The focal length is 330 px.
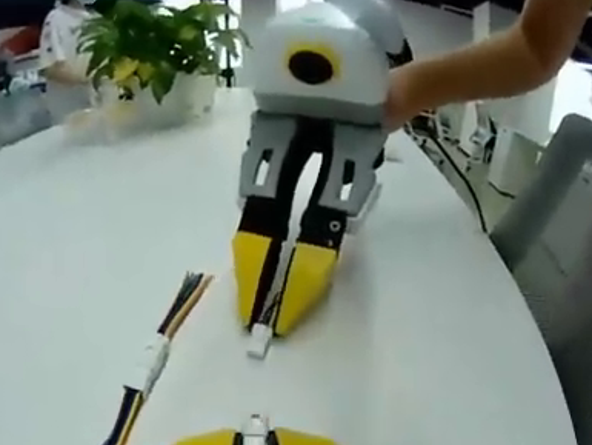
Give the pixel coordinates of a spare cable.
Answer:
(134, 405)

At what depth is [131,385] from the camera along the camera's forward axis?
0.126 m

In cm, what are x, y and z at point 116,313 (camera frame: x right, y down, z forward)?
(-11.0, 5.3, 17.0)

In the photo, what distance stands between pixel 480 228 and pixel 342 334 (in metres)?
0.241

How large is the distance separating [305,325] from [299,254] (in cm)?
4.3

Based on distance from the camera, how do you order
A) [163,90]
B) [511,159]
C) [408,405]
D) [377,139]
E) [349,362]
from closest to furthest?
1. [408,405]
2. [349,362]
3. [377,139]
4. [163,90]
5. [511,159]

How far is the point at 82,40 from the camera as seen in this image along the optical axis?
51.6 cm

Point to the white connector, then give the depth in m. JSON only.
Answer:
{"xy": [257, 427], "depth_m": 0.110}

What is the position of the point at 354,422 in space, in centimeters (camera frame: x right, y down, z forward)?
(2.9, 8.7, 12.3)

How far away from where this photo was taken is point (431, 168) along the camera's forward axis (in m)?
0.506

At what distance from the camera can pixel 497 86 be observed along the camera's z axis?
256mm

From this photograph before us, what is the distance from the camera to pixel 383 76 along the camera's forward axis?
0.168 meters

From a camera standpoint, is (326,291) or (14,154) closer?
(326,291)

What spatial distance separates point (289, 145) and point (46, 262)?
215 millimetres

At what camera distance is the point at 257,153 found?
0.194 m

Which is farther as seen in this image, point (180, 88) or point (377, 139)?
point (180, 88)

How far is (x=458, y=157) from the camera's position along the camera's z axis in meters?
3.745

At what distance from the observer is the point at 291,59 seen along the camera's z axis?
0.160 meters

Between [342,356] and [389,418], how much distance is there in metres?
0.043

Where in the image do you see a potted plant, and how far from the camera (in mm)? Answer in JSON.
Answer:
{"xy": [156, 43], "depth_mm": 541}
